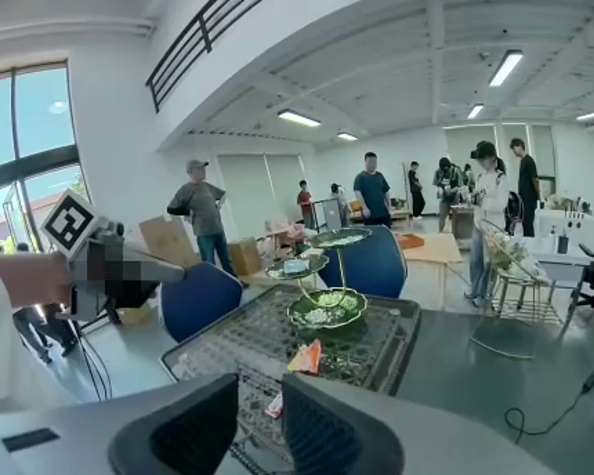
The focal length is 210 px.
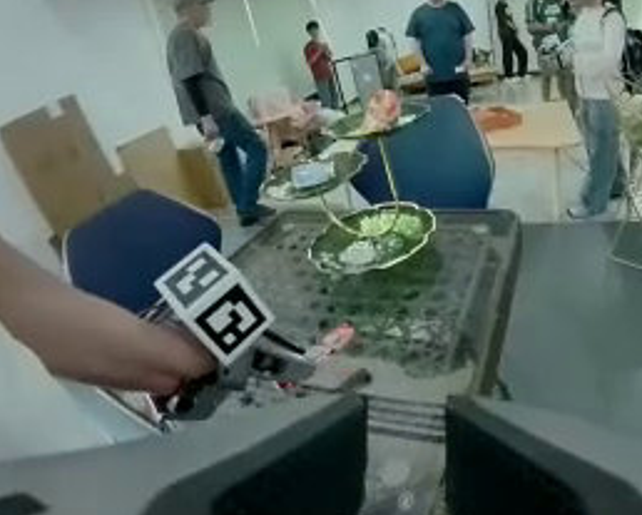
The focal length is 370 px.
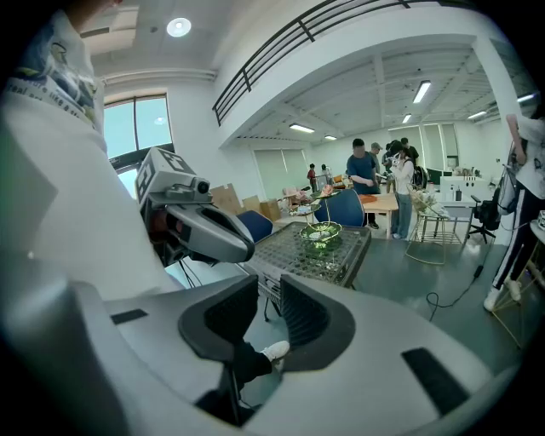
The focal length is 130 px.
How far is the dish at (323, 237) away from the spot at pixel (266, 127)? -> The distance is about 401.7 centimeters.
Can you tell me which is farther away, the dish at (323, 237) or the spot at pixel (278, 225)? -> the spot at pixel (278, 225)
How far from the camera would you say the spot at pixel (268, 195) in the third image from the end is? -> About 527.2 centimeters.
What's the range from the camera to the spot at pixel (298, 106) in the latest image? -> Maybe 248.8 centimeters.
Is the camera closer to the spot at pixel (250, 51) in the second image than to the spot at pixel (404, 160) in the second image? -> No.
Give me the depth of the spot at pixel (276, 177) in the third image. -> It's about 498.4 centimeters away.
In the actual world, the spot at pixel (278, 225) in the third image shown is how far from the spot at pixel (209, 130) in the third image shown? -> Best guess: 344.7 centimeters.
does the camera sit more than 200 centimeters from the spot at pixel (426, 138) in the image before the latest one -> No.
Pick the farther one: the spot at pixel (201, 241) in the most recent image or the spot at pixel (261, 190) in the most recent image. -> The spot at pixel (261, 190) in the most recent image is deeper.
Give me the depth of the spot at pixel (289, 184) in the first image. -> Depth: 594.5 centimeters.
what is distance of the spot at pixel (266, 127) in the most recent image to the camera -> About 350.7 centimeters.
